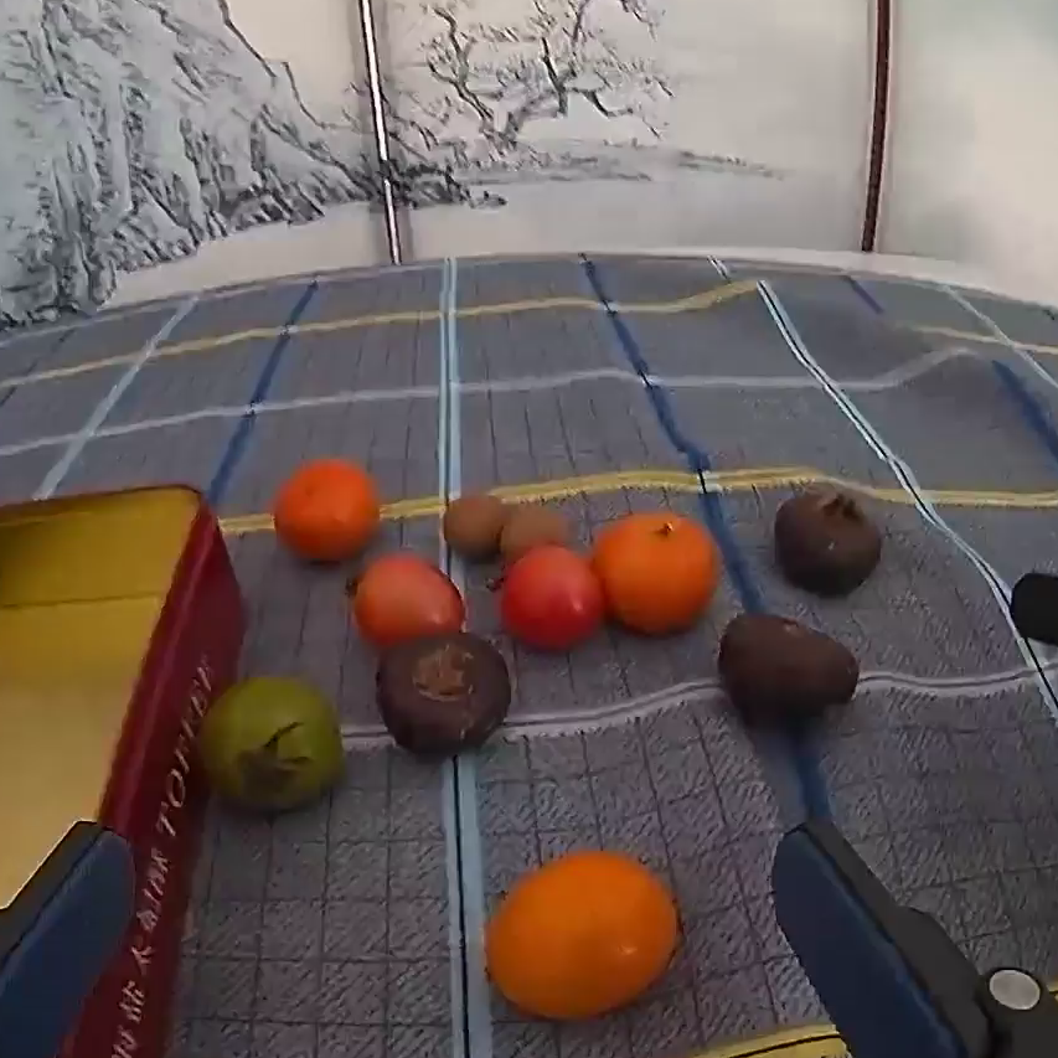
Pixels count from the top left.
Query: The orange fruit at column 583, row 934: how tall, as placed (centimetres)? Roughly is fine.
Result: 3
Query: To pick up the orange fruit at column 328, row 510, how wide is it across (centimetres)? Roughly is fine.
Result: 4
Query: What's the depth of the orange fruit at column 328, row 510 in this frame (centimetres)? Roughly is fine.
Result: 26
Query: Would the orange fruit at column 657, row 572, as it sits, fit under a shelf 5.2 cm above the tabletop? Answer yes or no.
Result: Yes
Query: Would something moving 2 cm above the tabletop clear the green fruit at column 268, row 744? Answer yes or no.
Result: No
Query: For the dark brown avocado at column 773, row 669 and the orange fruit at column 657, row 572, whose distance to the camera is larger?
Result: orange fruit
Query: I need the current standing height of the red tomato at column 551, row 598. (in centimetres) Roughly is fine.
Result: 3
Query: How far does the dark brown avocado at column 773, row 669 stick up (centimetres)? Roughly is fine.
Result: 3
